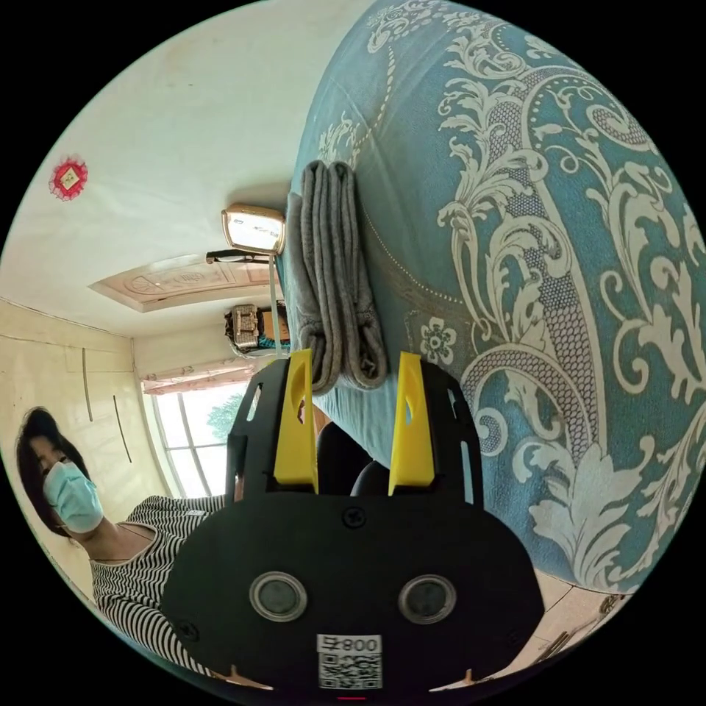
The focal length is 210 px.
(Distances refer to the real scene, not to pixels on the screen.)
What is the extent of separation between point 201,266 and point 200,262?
9.9 cm

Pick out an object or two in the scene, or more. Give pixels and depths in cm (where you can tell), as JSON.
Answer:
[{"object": "sweater", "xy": [334, 272], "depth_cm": 21.8}, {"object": "framed clock", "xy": [254, 228], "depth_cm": 91.8}, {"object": "window", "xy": [195, 434]}]

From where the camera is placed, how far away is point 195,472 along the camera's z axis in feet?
9.157

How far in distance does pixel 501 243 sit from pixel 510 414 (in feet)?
0.312

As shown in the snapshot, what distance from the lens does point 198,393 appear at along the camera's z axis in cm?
283.7

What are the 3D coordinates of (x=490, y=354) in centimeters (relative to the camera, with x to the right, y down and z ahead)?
(7.9, -0.2, 10.6)

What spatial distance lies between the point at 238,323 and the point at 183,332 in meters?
1.390

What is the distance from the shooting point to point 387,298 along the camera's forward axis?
20.5 cm

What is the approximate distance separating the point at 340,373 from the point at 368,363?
0.105 ft

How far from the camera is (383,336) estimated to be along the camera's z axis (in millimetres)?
220

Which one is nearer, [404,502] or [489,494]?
[404,502]

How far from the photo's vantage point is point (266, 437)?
6.8cm

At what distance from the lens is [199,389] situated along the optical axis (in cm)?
267.9

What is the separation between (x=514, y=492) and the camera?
0.274 feet

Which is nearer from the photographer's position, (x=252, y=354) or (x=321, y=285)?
(x=321, y=285)

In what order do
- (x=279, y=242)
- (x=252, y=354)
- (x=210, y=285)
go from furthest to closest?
1. (x=252, y=354)
2. (x=210, y=285)
3. (x=279, y=242)

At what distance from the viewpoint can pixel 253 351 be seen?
8.388 ft

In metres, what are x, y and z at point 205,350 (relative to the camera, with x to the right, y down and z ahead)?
(-2.414, -0.113, 2.763)
